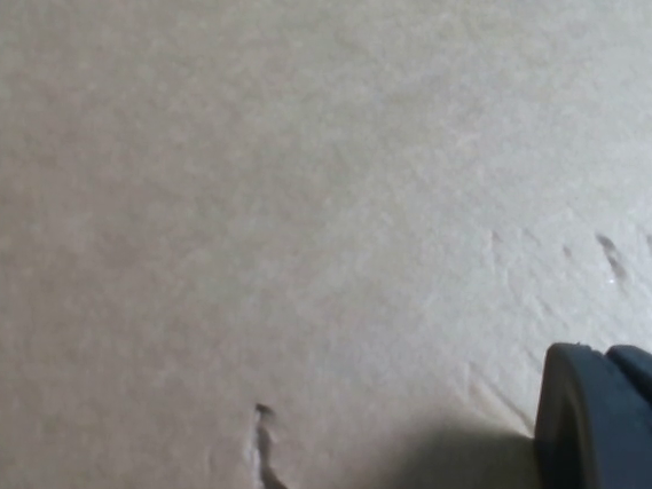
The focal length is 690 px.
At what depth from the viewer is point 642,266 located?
0.649ft

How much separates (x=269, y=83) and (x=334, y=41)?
31mm

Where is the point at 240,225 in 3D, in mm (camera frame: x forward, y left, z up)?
(153, 19, 4)

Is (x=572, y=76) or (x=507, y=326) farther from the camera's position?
(x=572, y=76)

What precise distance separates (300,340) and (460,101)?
102 mm

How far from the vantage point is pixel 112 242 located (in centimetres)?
13.9

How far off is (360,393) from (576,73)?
0.510ft

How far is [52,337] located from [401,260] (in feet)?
0.26

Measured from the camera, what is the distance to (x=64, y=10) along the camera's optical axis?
0.17 meters

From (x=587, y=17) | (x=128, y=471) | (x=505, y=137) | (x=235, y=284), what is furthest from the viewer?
(x=587, y=17)

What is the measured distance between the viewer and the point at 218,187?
156 mm

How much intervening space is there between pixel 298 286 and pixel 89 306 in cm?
4.3

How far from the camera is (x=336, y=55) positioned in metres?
0.20

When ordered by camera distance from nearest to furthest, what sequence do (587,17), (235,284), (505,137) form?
(235,284), (505,137), (587,17)

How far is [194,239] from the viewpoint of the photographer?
0.15 meters

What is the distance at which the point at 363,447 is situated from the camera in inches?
5.26

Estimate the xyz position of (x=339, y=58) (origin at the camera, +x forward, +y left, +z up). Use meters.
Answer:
(0.198, -0.004, 0.053)

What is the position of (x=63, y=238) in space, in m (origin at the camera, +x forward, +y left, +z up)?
(0.136, 0.051, 0.001)

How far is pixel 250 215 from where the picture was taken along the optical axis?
0.509ft

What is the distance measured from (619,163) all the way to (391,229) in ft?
0.31

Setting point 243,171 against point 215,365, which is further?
point 243,171

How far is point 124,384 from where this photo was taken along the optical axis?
0.407 ft

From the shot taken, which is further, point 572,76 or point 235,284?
point 572,76
